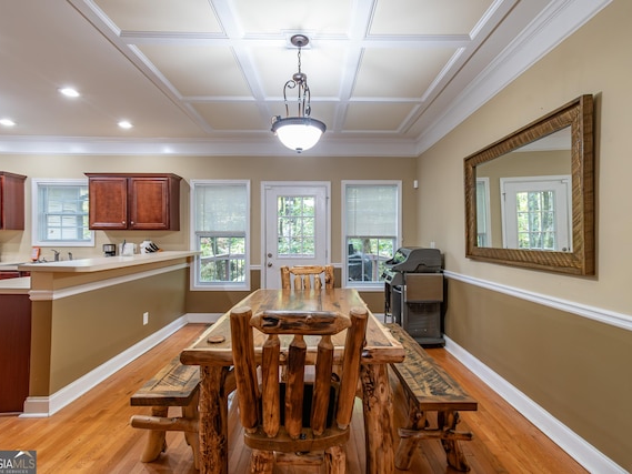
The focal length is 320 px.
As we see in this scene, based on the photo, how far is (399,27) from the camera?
7.26 ft

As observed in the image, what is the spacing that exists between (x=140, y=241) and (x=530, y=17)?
16.3ft

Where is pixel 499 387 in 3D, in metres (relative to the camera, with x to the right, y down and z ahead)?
(1.49, 1.23, 2.61)

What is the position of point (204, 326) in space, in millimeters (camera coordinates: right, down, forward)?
(-1563, 1269, 4601)

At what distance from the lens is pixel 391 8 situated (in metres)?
2.03

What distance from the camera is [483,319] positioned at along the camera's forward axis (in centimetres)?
290

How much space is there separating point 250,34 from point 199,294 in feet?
11.8

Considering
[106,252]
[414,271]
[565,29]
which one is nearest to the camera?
[565,29]

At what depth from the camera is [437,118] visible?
12.6 feet

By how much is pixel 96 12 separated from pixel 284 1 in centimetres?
121

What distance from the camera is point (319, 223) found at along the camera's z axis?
477cm

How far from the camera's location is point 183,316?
15.4 ft

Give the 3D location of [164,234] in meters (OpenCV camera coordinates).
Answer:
(-2.21, -0.03, 4.78)

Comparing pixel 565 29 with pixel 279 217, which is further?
pixel 279 217

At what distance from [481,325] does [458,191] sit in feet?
4.54

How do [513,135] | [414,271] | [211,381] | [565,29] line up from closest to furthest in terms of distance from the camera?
[211,381] → [565,29] → [513,135] → [414,271]

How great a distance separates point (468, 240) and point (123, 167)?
4.67 metres

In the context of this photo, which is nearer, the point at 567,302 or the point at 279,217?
the point at 567,302

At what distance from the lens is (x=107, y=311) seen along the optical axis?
295 centimetres

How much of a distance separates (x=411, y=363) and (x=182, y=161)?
420 cm

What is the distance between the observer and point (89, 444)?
2005 millimetres

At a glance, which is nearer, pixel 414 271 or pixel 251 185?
pixel 414 271

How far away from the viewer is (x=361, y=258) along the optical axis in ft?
15.9
